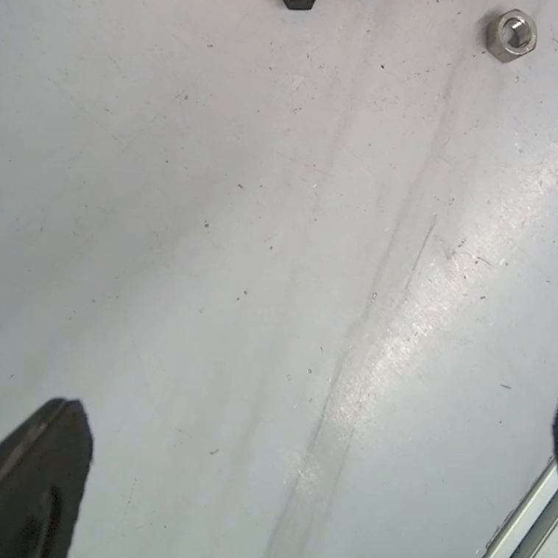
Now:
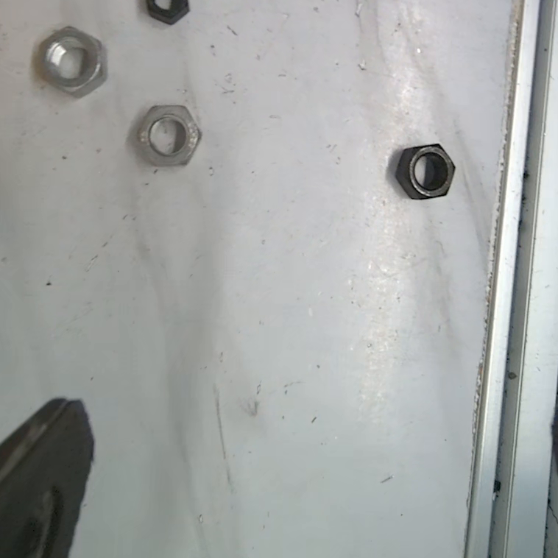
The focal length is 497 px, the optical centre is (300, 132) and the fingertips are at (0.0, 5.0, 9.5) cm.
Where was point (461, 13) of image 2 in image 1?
out of view
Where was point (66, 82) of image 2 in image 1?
out of view
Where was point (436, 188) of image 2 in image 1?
out of view
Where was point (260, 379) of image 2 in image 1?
[466, 239]
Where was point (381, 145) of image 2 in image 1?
out of view
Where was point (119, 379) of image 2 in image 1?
[384, 160]
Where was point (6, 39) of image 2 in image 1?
out of view
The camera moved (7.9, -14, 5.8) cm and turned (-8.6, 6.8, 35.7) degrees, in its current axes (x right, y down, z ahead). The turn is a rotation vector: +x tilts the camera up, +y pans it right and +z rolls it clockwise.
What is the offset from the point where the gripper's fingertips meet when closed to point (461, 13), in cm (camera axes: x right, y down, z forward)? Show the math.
Same point in image 1: out of view, so can't triangulate
Estimated depth ≈ 25.4 cm
Right of the camera ≈ 8.2 cm
Down from the camera ≈ -5.7 cm
From the fingertips = (right, down, depth) − fingertips = (8.2, -5.7, 25.4) − (0.0, 5.0, 9.5) = (8.2, -10.7, 15.9) cm
Would closing now pinch that exact spot? no
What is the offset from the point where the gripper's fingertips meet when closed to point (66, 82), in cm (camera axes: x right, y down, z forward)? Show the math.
Same point in image 1: out of view, so can't triangulate
Estimated depth ≈ 20.4 cm
Right of the camera ≈ -9.6 cm
Down from the camera ≈ -1.9 cm
From the fingertips = (right, down, depth) − fingertips = (-9.6, -1.9, 20.4) − (0.0, 5.0, 9.5) = (-9.6, -6.9, 10.9) cm
Would closing now pinch that exact spot? no
